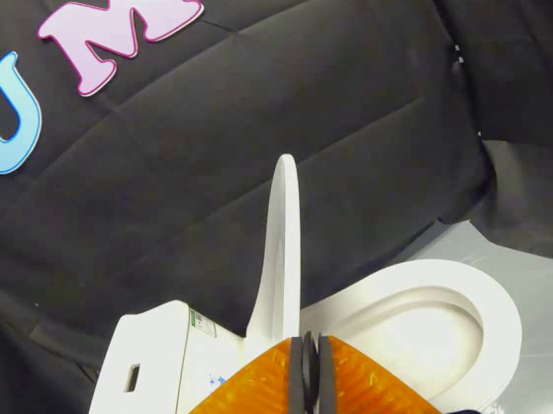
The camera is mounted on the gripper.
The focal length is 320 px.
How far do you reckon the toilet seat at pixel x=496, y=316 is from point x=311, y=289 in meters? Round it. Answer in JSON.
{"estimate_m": 0.79}
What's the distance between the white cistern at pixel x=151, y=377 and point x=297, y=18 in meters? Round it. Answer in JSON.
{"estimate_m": 0.90}
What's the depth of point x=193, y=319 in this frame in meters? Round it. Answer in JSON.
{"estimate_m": 0.57}
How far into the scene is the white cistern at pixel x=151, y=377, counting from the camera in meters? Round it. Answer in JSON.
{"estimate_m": 0.41}
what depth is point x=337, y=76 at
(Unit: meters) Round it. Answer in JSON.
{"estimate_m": 0.73}
